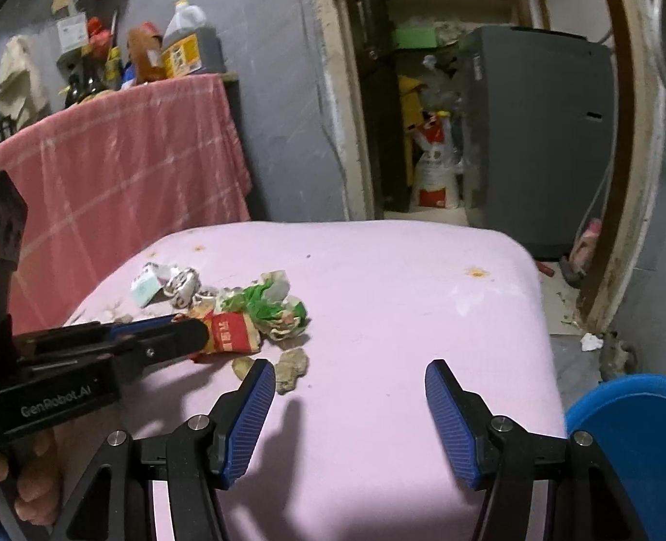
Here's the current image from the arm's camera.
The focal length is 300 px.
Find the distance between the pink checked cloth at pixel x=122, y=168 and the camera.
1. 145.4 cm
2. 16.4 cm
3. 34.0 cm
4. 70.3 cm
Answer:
3
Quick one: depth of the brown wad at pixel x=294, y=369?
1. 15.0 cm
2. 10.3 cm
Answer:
1
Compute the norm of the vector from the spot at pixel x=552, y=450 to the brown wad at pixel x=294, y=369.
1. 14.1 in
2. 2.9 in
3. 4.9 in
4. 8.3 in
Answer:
3
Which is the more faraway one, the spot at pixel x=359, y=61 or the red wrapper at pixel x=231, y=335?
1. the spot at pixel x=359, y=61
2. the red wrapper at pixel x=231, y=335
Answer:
1
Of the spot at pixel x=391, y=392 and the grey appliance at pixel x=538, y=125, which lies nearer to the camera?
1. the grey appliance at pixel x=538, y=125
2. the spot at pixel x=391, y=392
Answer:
2
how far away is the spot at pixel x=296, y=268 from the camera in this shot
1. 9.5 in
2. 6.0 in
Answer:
1
